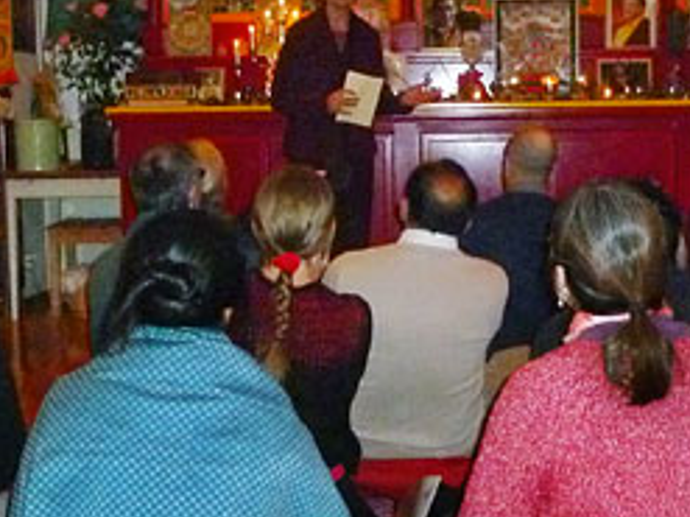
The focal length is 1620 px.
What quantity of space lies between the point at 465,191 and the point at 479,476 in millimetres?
2009

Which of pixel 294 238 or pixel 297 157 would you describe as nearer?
pixel 294 238

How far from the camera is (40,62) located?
35.1 ft

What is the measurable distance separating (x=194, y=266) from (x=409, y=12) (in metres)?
8.11

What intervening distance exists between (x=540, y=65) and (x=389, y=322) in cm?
662

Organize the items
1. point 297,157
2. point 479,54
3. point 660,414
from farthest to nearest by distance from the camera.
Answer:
point 479,54, point 297,157, point 660,414

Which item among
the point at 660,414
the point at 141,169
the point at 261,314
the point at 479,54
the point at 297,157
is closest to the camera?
the point at 660,414

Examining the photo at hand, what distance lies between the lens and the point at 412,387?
4.35m

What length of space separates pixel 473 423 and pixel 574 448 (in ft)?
6.69

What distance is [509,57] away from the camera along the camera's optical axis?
1064 centimetres

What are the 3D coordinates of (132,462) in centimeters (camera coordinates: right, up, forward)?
(-34, -33, 261)

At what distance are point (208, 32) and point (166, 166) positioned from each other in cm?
659

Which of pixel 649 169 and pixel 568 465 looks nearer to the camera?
pixel 568 465

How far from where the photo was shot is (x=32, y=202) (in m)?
10.5

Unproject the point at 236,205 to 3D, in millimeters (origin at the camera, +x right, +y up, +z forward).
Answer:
(-585, 282, 8728)

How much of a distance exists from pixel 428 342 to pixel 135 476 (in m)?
1.78

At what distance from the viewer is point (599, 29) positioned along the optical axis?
10561 mm

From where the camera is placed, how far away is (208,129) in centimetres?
864

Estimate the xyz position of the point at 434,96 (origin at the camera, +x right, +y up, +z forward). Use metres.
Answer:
(0.47, 0.84, 8.56)

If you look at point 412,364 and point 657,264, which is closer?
point 657,264

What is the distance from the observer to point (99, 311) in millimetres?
4022

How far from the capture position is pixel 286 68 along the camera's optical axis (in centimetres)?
806

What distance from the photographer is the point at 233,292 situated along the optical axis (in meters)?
2.74
